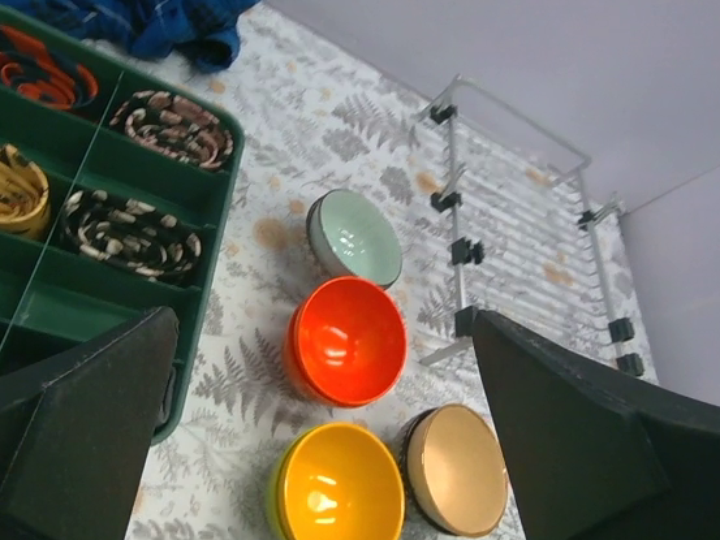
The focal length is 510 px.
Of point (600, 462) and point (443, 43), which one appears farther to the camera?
point (443, 43)

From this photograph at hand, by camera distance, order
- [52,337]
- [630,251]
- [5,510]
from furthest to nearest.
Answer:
[630,251], [52,337], [5,510]

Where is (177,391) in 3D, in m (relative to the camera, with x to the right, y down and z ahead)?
(-0.125, 0.083, 0.343)

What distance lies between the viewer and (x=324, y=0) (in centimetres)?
72.1

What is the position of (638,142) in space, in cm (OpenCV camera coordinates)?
(49.8, -22.9, 93.5)

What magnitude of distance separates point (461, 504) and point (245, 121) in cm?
46.6

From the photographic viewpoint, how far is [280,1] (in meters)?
0.725

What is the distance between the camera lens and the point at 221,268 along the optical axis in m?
0.496

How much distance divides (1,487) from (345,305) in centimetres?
41.5

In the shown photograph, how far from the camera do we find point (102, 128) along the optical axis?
404mm

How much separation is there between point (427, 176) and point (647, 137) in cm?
45.3

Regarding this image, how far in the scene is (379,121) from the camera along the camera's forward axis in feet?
2.429

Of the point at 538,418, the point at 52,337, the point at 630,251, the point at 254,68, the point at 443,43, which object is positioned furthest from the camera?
the point at 630,251

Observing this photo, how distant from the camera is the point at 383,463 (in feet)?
1.442

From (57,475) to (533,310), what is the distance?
746 millimetres

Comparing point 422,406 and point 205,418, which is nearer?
point 205,418

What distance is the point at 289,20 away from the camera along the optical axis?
28.36 inches

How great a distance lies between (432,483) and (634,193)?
33.15 inches

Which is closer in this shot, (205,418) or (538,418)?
(538,418)

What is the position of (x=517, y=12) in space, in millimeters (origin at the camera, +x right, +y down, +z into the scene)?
(223, -365, 725)

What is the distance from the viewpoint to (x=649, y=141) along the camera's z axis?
3.052ft

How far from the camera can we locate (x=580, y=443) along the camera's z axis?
9.1 cm

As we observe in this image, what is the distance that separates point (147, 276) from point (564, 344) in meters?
0.616
